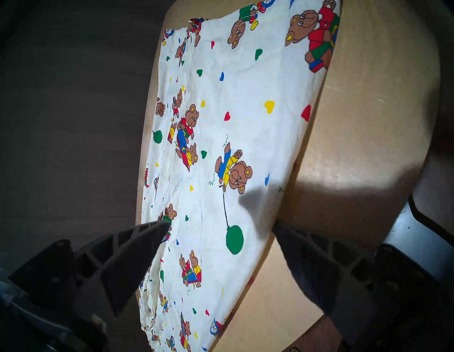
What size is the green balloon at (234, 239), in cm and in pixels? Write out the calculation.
True span ≈ 2.7 cm
Edges: (234, 225), (234, 254)
Span in the image = 254 − 225 = 29 px
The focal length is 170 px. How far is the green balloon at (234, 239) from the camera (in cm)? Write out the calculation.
Depth = focal length × true span ÷ span in the image = 170 × 2.7 ÷ 29 = 15.8 cm
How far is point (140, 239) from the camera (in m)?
0.080
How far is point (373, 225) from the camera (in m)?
0.073
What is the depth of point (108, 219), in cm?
112.8
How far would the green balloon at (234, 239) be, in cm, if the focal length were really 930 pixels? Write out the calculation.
Depth = focal length × true span ÷ span in the image = 930 × 2.7 ÷ 29 = 86.6 cm
